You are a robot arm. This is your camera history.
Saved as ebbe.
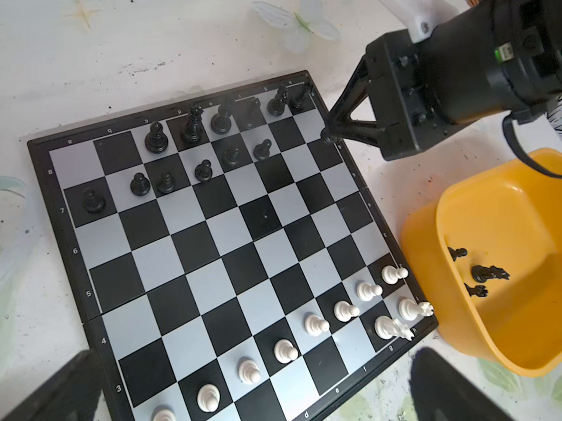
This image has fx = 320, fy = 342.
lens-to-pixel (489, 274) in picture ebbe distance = 368 millimetres
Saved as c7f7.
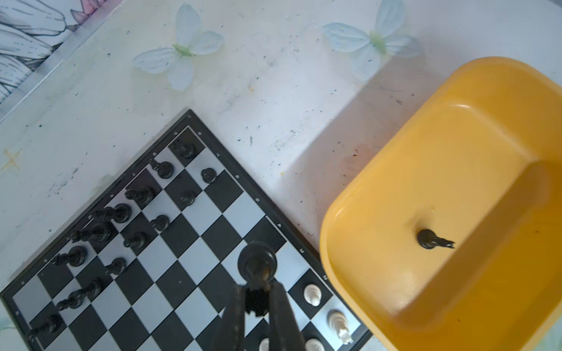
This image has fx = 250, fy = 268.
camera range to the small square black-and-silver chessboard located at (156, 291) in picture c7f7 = 260 millimetres
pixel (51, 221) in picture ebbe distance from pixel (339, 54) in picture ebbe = 365 millimetres
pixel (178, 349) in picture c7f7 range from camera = 254 millimetres
